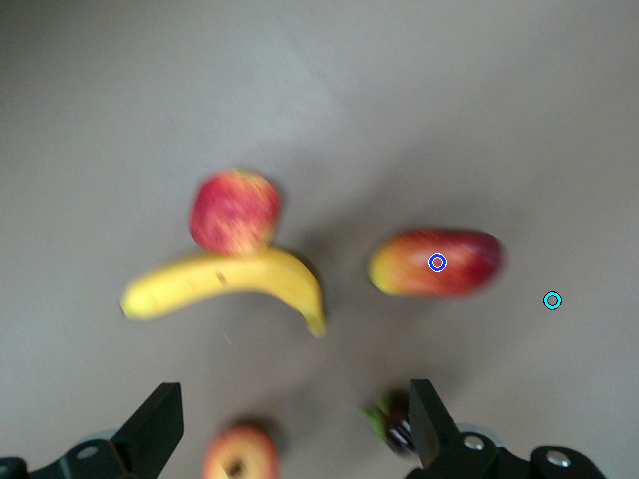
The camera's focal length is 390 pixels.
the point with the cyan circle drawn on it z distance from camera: 41.1 centimetres
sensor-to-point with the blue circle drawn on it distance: 33.7 centimetres
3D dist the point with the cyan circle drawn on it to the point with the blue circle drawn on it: 16.9 centimetres
